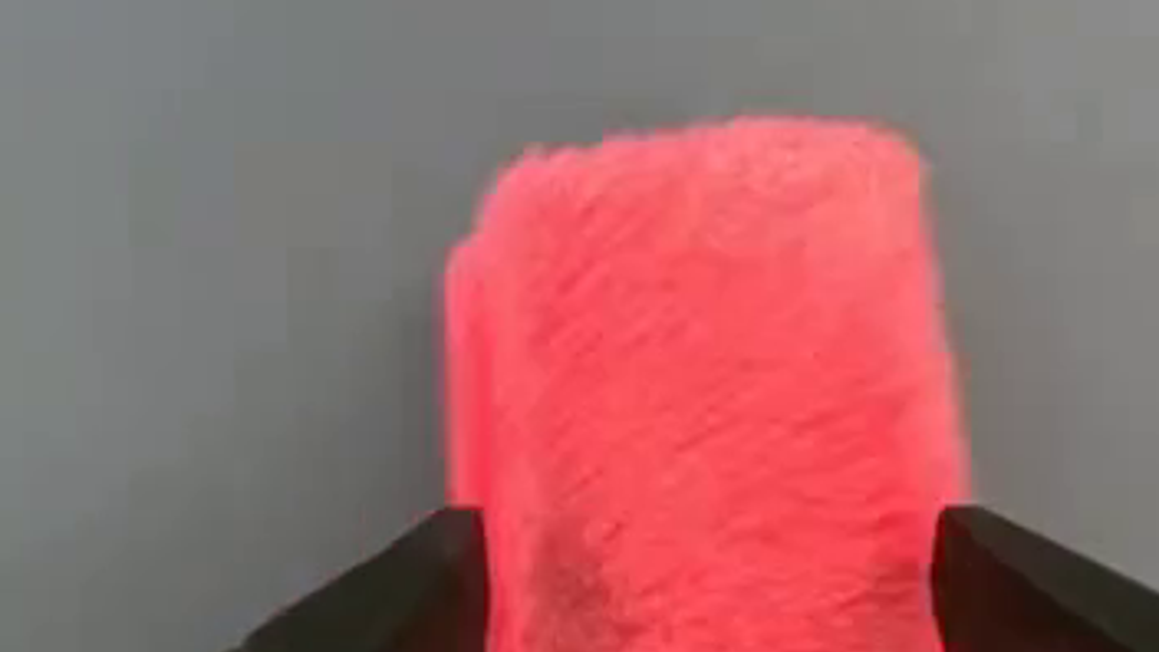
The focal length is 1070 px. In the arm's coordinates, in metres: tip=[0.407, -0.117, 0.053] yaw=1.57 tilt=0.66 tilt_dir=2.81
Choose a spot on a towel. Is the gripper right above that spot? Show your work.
Towel: at (702, 531)
Spot straight below the gripper: (691, 565)
Error right in the picture ≈ 0.001 m
Error up in the picture ≈ 0.004 m
Picture right, in the arm's axes = (cos(yaw), sin(yaw)) = (cos(1.57), sin(1.57)) = (0.001, 1.000)
Picture up, in the arm's axes = (-sin(yaw), cos(yaw)) = (-1.000, 0.001)
Move = error right × picture right + error up × picture up = 0.001 × (0.001, 1.000) + 0.004 × (-1.000, 0.001) = (-0.004, 0.001) m
New position = tip + move = (0.407, -0.117) + (-0.004, 0.001) = (0.403, -0.116) m
Distance to move = √((-0.004)² + 0.001²) = 0.004 m
Lined up (within 0.02 m)? 0.004 < 0.02, so yes
